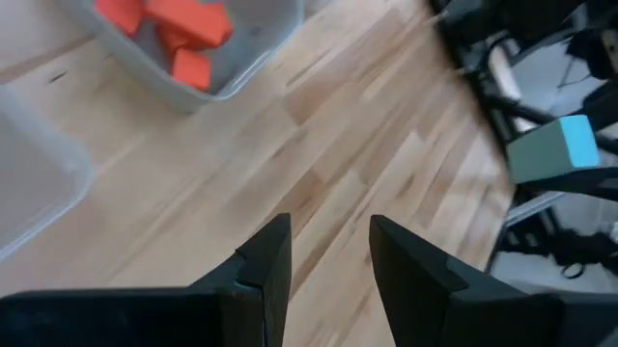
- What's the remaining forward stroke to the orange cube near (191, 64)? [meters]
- 0.192 metres.
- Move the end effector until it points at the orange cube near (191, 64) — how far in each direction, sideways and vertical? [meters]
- Left by 0.115 metres; up by 0.055 metres.
